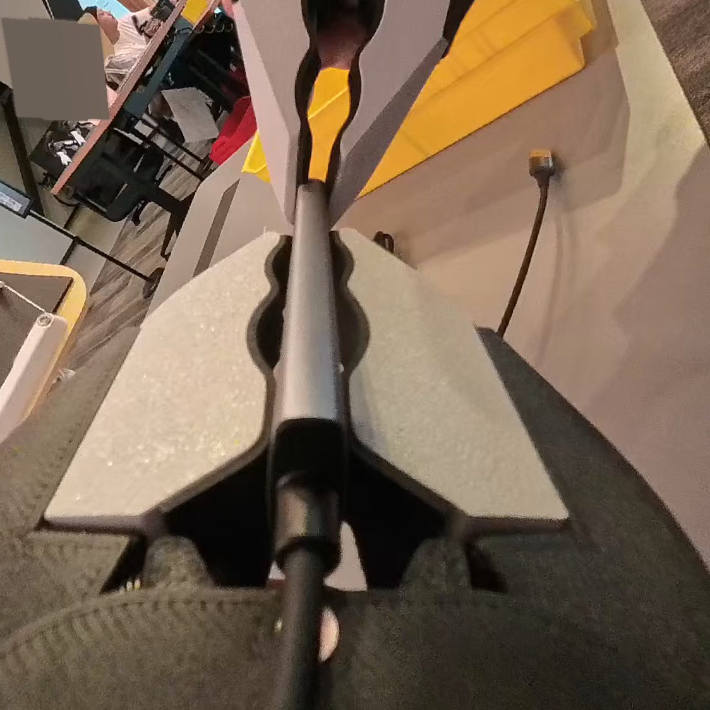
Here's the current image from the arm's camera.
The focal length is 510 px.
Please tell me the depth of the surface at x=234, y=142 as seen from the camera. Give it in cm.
It's roughly 268.7 cm from the lens.

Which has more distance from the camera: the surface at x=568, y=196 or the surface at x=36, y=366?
The surface at x=36, y=366 is deeper.

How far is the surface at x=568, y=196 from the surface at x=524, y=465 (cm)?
They're about 28.5 cm apart.

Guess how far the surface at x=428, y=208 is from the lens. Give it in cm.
Somewhere near 40.3 cm.

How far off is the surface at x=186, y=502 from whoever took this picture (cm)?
Roughly 6.6 cm from the viewpoint.

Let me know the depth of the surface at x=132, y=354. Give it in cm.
Roughly 8.5 cm.

